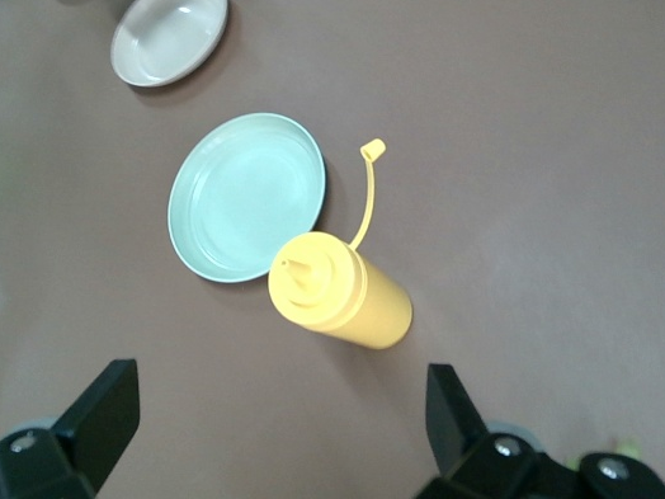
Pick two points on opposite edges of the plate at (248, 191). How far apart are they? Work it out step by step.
Actual size ≈ 19.7 cm
Edge pixels: (181, 259), (308, 132)
Apparent size = √((308 - 181)² + (259 - 132)²) = 180 px
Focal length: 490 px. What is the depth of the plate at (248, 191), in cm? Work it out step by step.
Distance from the camera = focal length · actual size / apparent size = 490 · 19.7 / 180 = 53.6 cm
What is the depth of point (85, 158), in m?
0.707
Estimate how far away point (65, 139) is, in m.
0.742
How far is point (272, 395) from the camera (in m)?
0.469
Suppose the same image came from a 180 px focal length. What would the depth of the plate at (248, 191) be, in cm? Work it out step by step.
Distance from the camera = focal length · actual size / apparent size = 180 · 19.7 / 180 = 19.7 cm
